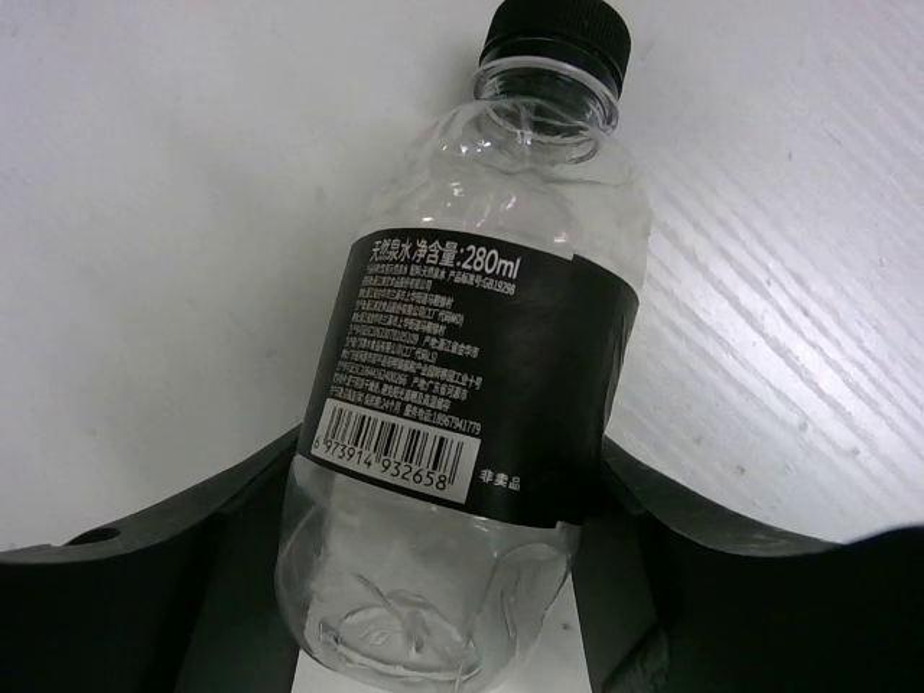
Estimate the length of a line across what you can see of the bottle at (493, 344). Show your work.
Physical span ≈ 5.3 cm
Opposite edges: (336, 303), (615, 377)
Apparent span = √((615 - 336)² + (377 - 303)²) = 289 px
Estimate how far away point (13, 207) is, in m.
0.157
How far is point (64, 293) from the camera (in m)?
0.158
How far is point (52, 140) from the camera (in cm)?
15.5
